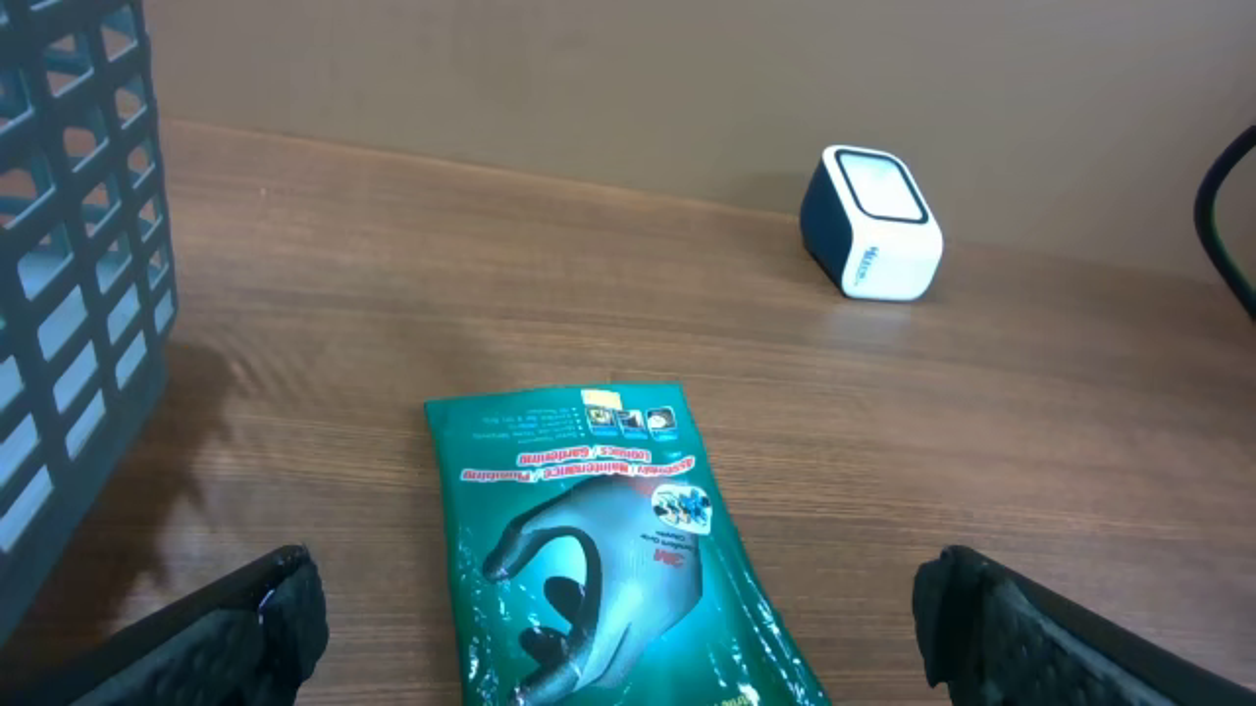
check: width of the white barcode scanner < 0.3 m?
=> Yes.
Give the depth of the green glove package relative to the camera. [m]
=> Estimated at 0.268 m.
What's the range from the camera to the white barcode scanner? [m]
=> The depth is 0.508 m.
